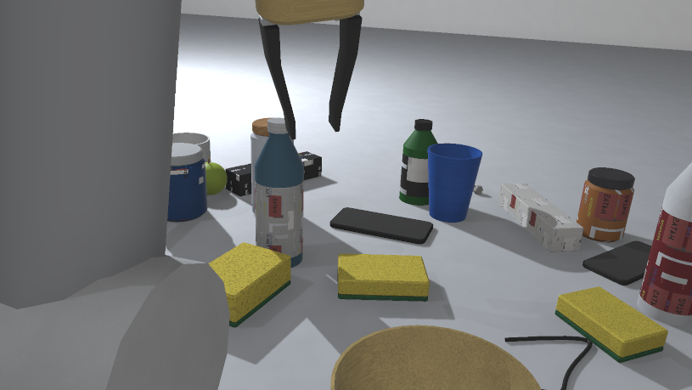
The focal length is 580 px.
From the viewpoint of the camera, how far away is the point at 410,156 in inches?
38.27

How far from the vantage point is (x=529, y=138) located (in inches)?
56.69

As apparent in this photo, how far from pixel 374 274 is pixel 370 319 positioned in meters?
0.07

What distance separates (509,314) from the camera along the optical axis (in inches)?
26.97

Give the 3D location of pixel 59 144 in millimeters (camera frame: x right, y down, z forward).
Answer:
(-116, -20, 232)

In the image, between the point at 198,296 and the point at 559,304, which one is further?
the point at 559,304

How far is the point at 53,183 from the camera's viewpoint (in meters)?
0.23

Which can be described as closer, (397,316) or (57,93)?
(57,93)

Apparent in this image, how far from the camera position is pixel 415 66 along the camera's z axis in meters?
2.48

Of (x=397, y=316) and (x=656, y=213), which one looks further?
(x=656, y=213)

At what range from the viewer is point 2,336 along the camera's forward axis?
237 mm

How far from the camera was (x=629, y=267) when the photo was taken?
0.80 meters

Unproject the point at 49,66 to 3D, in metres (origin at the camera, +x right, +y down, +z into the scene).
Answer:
(-0.117, -0.051, 0.228)

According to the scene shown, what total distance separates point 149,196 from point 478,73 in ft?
7.42

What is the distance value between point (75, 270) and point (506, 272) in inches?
25.17

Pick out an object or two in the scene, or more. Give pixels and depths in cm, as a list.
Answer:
- sponge (251,279): 65.7 cm
- phone (382,225): 89.1 cm
- bottle (687,240): 64.3 cm

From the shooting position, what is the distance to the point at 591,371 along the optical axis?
1.941 ft

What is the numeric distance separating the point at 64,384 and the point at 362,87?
1.81 m
